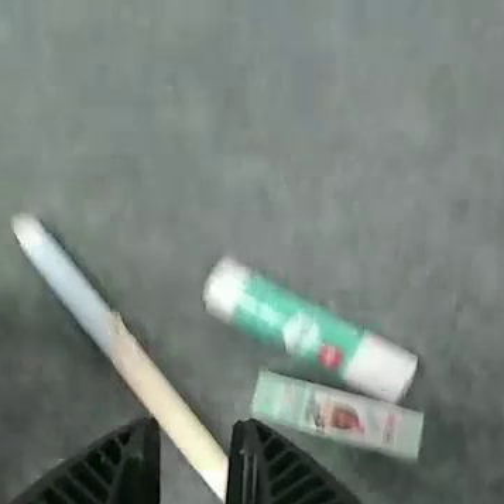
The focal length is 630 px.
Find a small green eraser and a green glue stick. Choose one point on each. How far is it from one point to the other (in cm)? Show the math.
Small green eraser: at (338, 414), depth: about 22.5 cm
Green glue stick: at (307, 331), depth: about 23.5 cm
Offset in the image plane: about 3.1 cm
Depth offset = 23.5 - 22.5 = 1.0 cm
Total distance = sqrt(offset in the image plane^2 + depth offset^2) = sqrt(3.1^2 + 1.0^2) = 3.3 cm
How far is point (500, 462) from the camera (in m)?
0.232
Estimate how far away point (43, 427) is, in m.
0.238
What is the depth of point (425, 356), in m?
0.249
